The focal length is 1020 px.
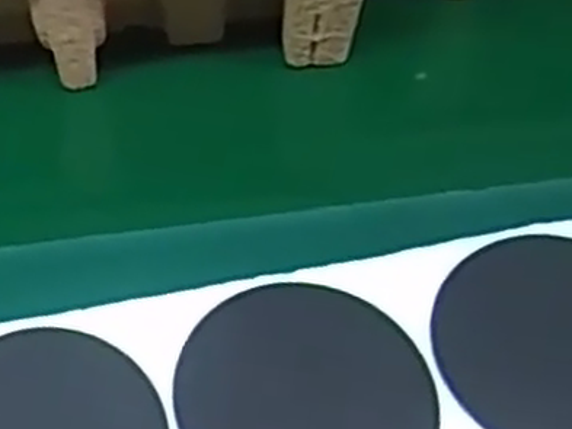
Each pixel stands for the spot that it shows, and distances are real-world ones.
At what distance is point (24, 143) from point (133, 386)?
0.23 m

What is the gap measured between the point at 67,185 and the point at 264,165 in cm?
11.4

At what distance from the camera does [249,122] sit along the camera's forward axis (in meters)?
0.59

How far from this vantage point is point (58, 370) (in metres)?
0.40

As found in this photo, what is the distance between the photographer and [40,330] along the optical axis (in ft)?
1.34

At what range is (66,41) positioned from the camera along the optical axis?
1.710ft

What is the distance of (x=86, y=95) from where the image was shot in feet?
1.91

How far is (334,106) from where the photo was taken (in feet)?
1.94

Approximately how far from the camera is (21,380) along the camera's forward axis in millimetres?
395

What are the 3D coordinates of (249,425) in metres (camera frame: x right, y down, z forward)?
(-0.015, 0.078, 0.395)

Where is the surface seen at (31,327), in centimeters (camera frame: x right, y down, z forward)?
(-10.3, 4.7, 40.9)

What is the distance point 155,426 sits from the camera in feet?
1.28

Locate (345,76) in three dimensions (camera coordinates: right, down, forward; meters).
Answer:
(0.031, -0.078, 0.587)

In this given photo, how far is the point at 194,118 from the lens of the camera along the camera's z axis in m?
0.59
